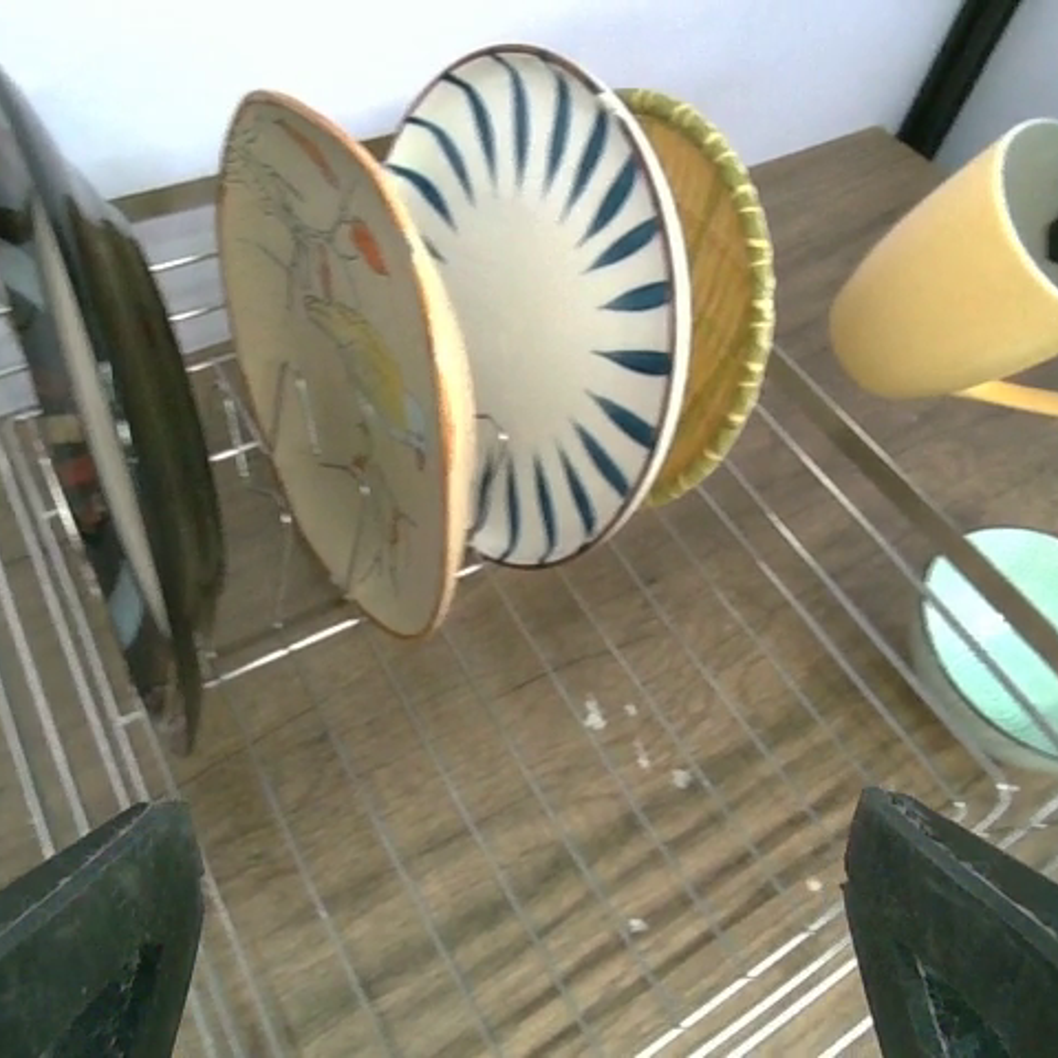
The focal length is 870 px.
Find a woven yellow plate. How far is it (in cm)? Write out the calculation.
Position in the image: (717, 199)
Endpoints: (692, 106), (717, 464)
Size in pixels = √((717 − 692)² + (464 − 106)²) = 359 px
Real size ≈ 13.6 cm
Distance from the camera = focal length × real size / size in pixels = 870 × 13.6 / 359 = 33.0 cm
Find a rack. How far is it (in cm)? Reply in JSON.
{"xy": [545, 827], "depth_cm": 35.0}
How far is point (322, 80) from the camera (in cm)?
40.4
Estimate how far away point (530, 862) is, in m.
0.341
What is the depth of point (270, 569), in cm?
40.2
